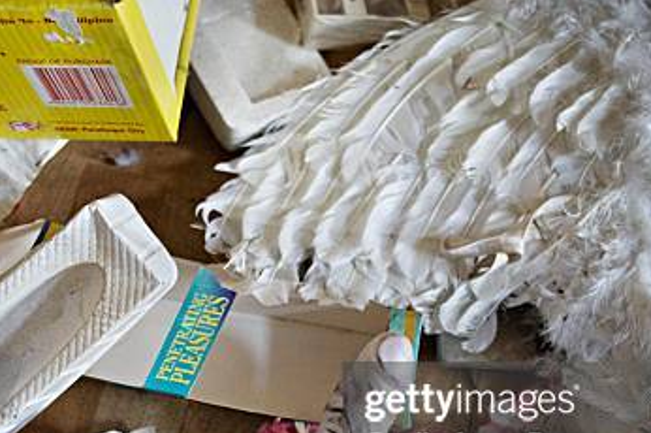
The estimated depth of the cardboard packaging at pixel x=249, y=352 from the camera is 80.0 cm.
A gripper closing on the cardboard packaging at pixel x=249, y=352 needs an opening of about 6.7 cm.
